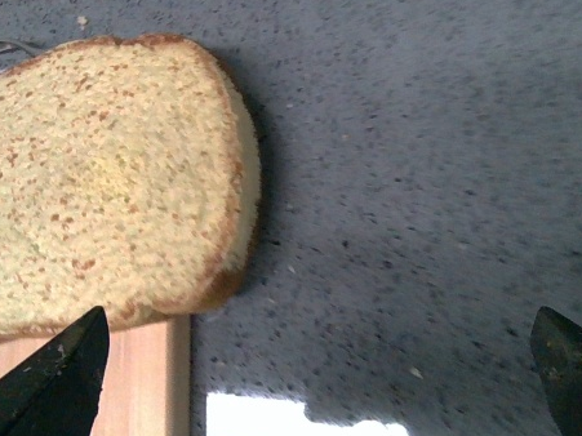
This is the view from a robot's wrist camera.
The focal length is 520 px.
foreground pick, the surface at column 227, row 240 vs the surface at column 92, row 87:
the surface at column 227, row 240
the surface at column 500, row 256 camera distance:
16.5 centimeters
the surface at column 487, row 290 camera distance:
16.4 centimeters
